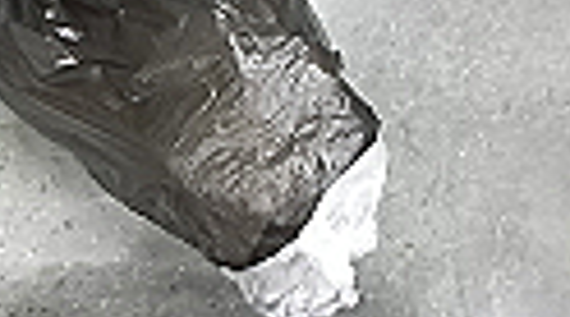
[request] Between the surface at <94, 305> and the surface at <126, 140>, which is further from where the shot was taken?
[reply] surface at <94, 305>
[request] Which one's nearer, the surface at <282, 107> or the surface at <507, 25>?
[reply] surface at <282, 107>
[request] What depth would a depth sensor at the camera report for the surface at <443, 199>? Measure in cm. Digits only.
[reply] 74.1
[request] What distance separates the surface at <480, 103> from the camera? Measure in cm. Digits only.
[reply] 76.6
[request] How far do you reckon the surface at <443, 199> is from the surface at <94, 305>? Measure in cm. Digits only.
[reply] 57.5
